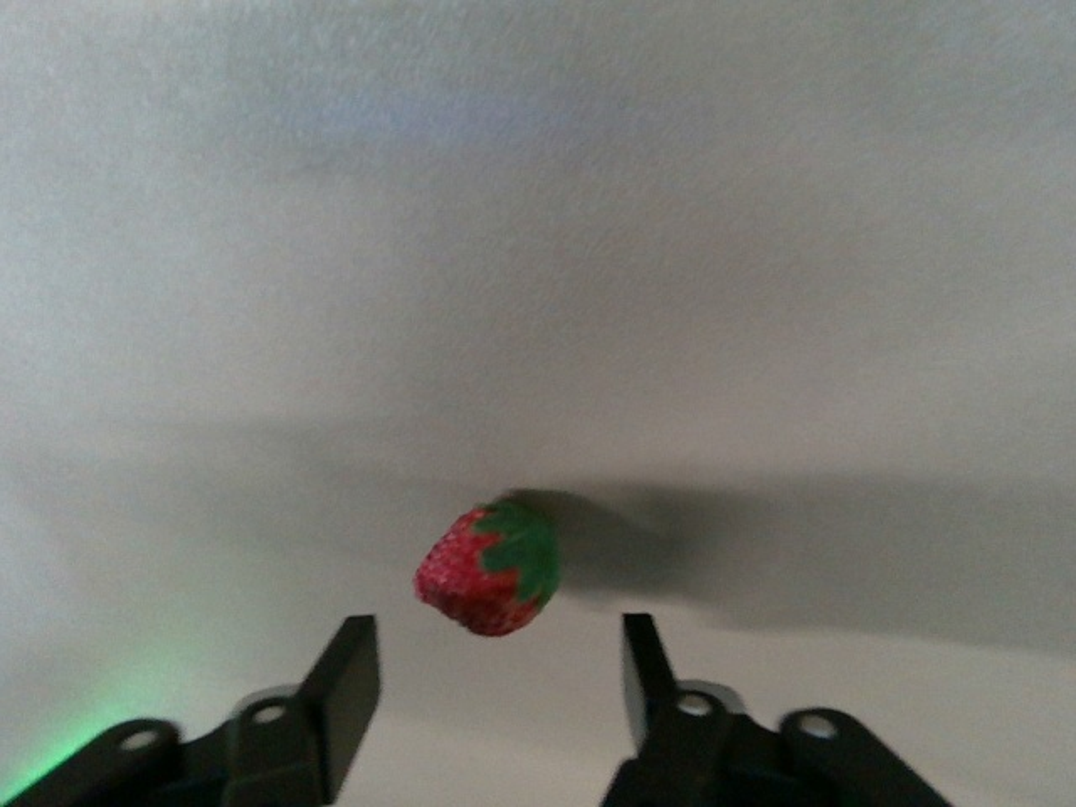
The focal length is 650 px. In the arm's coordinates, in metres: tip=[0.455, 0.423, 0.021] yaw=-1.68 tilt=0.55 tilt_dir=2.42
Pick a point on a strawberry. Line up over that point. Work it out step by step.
Strawberry: at (491, 572)
Where the gripper would land: (533, 570)
Gap right in the picture: about -0.002 m
Gap up in the picture: about 0.024 m
Picture right, in the arm's axes = (cos(yaw), sin(yaw)) = (cos(-1.68), sin(-1.68)) = (-0.109, -0.994)
Picture up, in the arm's axes = (-sin(yaw), cos(yaw)) = (0.994, -0.109)
Move = gap right * picture right + gap up * picture up = -0.002 * (-0.109, -0.994) + 0.024 * (0.994, -0.109) = (0.024, -0.001) m
Goal = tip + move = (0.455, 0.423) + (0.024, -0.001) = (0.479, 0.422) m
Distance to move = sqrt(0.024^2 + (-0.001)^2) = 0.024 m
Lined up already (within 0.02 m)? 0.024 >= 0.02, so no
